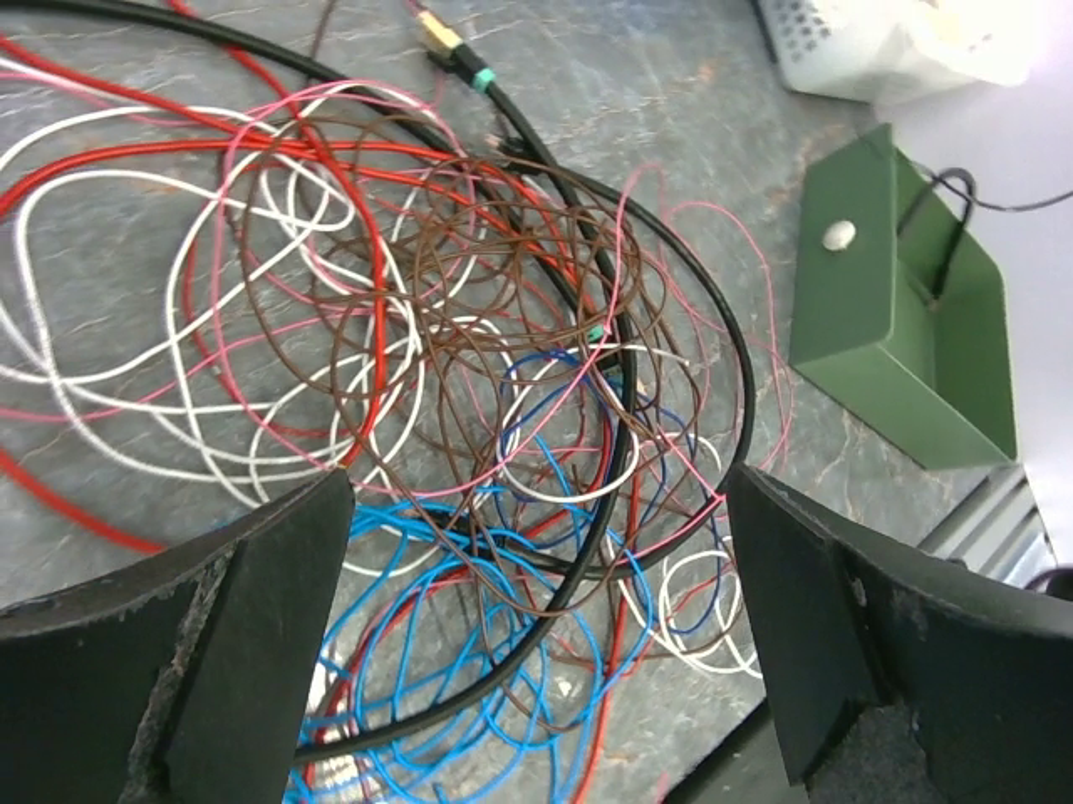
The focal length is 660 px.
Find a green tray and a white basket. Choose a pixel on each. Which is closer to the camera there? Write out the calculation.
Green tray: pixel (956, 364), depth: about 54.2 cm
White basket: pixel (881, 51), depth: about 45.8 cm
Comparison: 45.8 < 54.2
Closer: white basket
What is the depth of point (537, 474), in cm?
28.5
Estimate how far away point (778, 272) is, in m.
0.446
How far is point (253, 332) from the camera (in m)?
0.228
